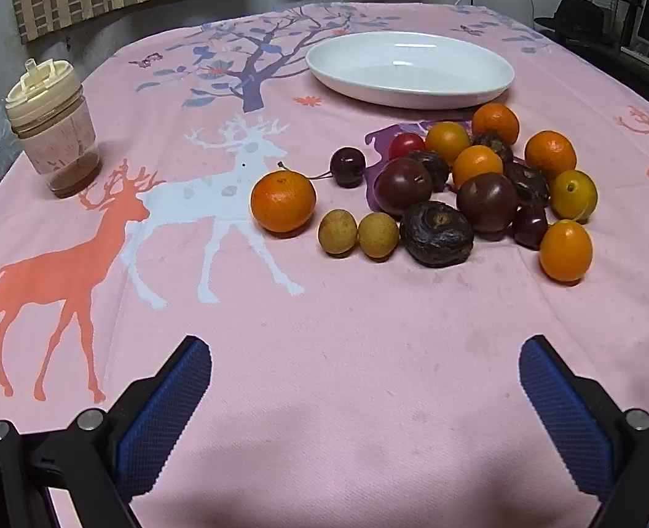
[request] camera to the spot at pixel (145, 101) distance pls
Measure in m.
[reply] 0.43 metres.
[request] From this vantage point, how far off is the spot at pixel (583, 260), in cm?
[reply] 19 centimetres.
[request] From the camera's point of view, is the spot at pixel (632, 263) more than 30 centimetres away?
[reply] No.
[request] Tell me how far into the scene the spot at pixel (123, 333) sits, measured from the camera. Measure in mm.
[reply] 204 millimetres.
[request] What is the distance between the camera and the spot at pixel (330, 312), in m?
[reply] 0.21 metres.
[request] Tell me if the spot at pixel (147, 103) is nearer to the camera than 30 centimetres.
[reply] No.
